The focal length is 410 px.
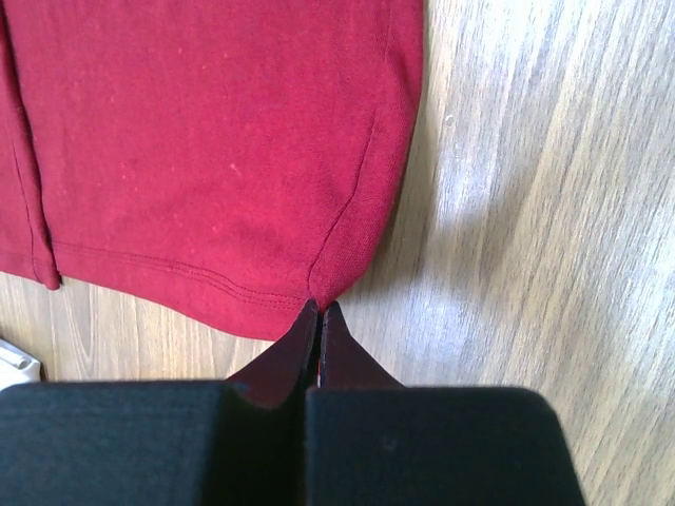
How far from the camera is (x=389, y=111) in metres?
0.166

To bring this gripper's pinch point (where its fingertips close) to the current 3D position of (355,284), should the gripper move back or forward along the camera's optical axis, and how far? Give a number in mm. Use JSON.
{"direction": "forward", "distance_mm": 48}

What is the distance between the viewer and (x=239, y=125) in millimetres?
205

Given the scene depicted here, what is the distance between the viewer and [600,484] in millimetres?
164

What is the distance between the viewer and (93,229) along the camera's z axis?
284mm

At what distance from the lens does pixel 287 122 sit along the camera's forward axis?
0.192 meters

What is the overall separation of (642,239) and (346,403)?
14.7 cm

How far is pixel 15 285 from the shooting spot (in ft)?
1.214

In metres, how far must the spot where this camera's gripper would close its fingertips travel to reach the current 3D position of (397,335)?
0.057

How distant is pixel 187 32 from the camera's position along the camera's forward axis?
0.206 m

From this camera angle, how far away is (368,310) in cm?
19.7

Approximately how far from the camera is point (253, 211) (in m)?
0.215

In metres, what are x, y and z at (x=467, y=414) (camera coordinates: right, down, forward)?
(0.010, 0.012, 0.032)

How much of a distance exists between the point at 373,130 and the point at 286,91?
0.155ft

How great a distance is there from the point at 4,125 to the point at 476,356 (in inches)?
14.06

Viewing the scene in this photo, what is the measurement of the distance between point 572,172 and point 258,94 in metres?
0.139

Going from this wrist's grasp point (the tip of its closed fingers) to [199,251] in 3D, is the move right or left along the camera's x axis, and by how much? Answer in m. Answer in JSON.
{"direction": "left", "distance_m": 0.076}

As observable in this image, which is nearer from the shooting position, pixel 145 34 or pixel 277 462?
pixel 277 462

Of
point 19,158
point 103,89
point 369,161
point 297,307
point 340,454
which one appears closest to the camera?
point 340,454

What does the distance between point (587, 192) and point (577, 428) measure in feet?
0.308

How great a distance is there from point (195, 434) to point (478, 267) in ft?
0.497

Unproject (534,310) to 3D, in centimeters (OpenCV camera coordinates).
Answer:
(7.6, 2.0, 16.1)

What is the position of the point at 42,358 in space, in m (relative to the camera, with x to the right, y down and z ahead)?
(-0.277, 0.094, 0.380)

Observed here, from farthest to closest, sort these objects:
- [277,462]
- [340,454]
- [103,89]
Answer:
[103,89] > [277,462] > [340,454]

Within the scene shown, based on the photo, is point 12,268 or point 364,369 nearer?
point 364,369

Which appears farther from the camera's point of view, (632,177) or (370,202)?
(370,202)

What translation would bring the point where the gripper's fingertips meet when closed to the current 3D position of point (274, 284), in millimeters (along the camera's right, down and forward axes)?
(-28, -5, 65)
